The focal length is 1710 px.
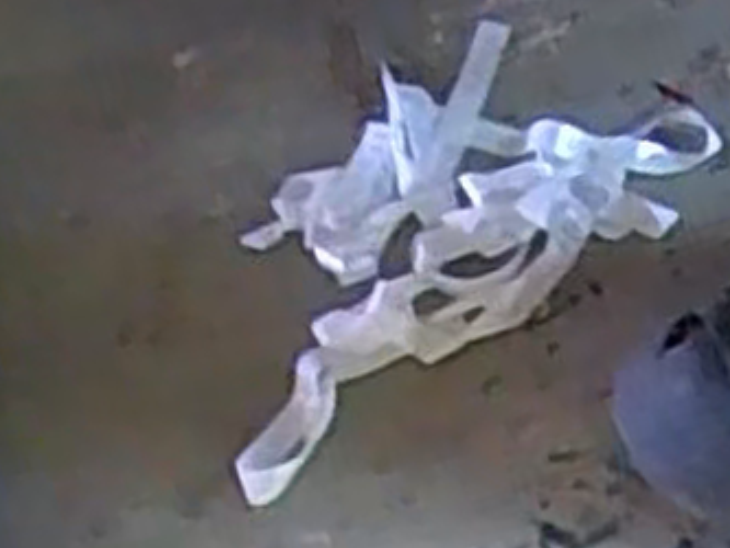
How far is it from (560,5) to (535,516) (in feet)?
0.998

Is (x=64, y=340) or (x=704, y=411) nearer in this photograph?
(x=704, y=411)

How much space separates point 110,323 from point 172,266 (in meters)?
0.043

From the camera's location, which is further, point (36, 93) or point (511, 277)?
point (36, 93)

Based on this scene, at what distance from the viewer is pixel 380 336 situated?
2.701 ft

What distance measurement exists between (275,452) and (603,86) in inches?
10.58

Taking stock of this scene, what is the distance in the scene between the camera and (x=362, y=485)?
791 millimetres

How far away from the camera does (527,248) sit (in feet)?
2.753

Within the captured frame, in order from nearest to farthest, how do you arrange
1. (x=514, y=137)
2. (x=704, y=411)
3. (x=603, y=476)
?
(x=704, y=411), (x=603, y=476), (x=514, y=137)

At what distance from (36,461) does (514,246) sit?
247mm

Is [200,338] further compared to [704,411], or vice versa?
[200,338]

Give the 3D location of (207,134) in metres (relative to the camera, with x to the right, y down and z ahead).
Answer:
(-0.083, -0.073, 0.918)

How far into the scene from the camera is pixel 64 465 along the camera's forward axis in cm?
81.3

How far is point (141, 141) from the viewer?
3.021 feet

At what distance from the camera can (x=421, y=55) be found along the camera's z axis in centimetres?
92.5

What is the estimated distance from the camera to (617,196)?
845 mm

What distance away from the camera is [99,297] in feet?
2.855

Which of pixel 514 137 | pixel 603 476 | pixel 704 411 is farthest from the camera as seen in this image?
pixel 514 137

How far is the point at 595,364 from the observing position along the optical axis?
2.684 feet

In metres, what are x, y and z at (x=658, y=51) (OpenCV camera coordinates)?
(0.155, -0.118, 0.899)

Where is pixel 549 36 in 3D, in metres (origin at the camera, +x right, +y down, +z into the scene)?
(0.100, -0.129, 0.924)

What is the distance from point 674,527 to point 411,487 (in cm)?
12.2

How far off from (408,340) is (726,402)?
18.1 centimetres
